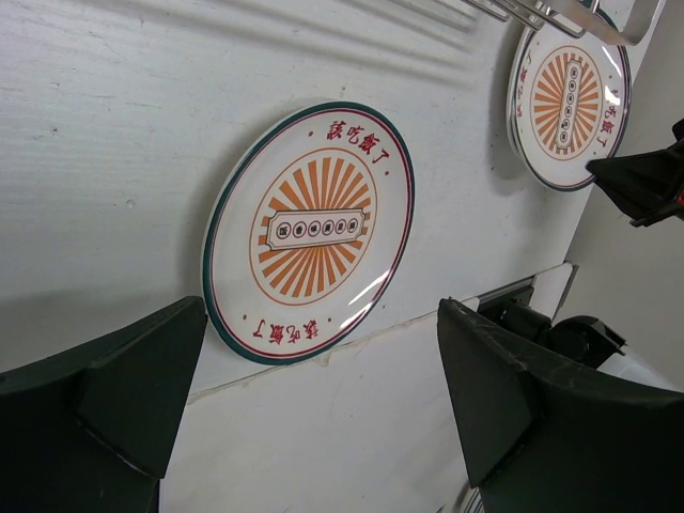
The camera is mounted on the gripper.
Question: Hey, is the plate at (312,216) within 20 centimeters of your fingertips right now?
Answer: Yes.

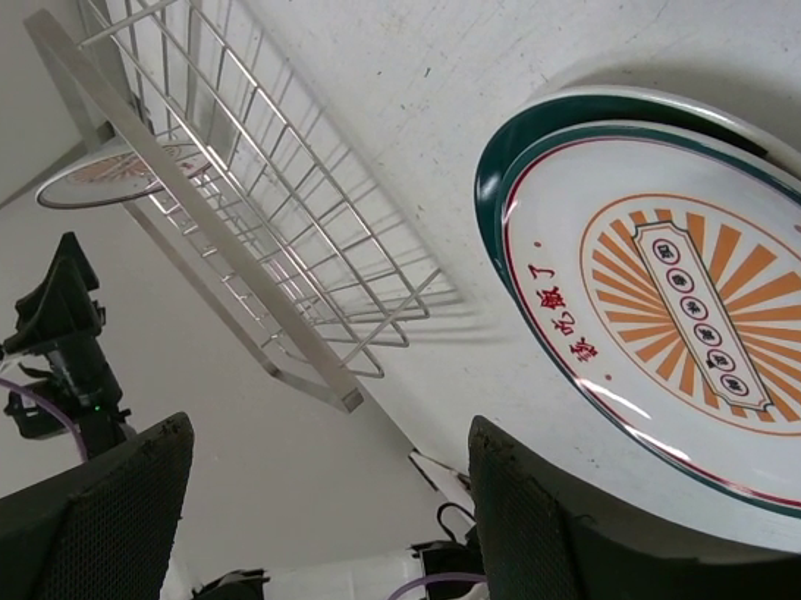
Question: Hey, is the plate at (657,263) within 30 centimeters of your fingertips right now?
Answer: Yes.

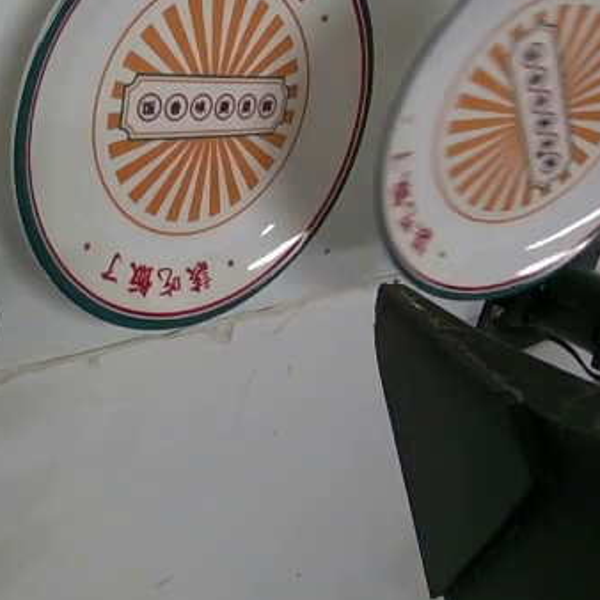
Question: Hey, is the plate at (194,98) within 20 centimeters of your fingertips right now?
Answer: Yes.

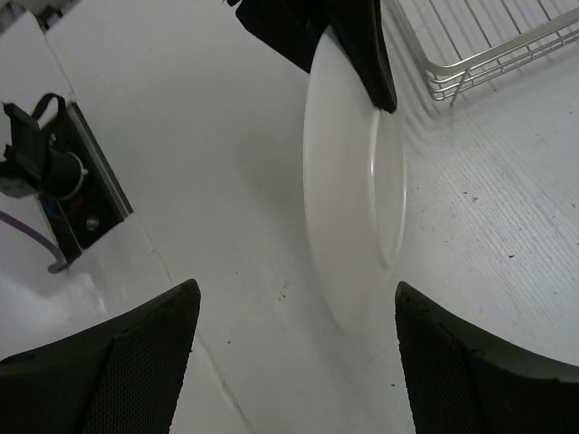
Question: Hey, is the plate at (355,170) within 20 centimeters of your fingertips right now?
Answer: Yes.

